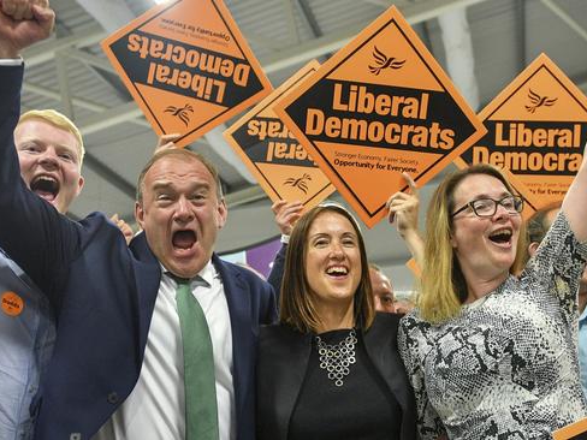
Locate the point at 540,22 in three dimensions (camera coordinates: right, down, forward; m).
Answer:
(2.75, -2.20, 9.37)

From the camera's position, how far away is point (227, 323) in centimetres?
224

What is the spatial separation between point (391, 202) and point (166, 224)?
74 cm

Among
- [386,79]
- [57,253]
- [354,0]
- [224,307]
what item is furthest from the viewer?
[354,0]

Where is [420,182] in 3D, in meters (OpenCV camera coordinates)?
(0.41, -0.12, 2.75)

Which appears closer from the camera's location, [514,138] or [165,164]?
[165,164]

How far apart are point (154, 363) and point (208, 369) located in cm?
13

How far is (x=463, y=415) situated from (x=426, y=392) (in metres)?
0.16

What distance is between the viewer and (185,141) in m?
3.00

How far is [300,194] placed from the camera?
355 centimetres

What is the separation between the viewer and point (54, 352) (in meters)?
1.93

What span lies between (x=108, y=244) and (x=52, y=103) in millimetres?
7473

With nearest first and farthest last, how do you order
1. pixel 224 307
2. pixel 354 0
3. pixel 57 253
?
pixel 57 253, pixel 224 307, pixel 354 0

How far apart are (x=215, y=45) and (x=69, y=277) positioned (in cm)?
140

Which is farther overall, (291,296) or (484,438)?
(291,296)

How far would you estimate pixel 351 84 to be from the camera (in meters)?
2.82

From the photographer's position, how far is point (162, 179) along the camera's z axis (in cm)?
230

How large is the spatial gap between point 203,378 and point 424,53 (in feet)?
4.54

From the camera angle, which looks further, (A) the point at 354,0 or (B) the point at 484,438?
(A) the point at 354,0

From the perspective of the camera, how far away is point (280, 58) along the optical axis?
24.3 feet

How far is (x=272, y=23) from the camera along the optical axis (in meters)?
8.00

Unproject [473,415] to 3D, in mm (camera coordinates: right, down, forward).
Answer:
(421, 457, 1973)

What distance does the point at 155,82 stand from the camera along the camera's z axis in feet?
10.2
